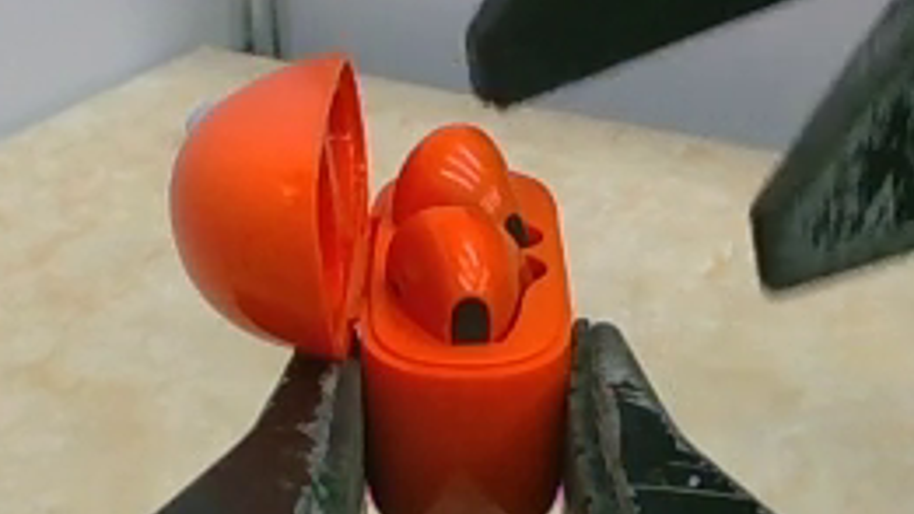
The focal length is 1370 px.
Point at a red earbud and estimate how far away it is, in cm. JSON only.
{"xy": [457, 263], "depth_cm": 12.4}
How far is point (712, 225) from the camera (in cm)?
72.5
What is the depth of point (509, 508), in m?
0.13
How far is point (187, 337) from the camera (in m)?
0.63
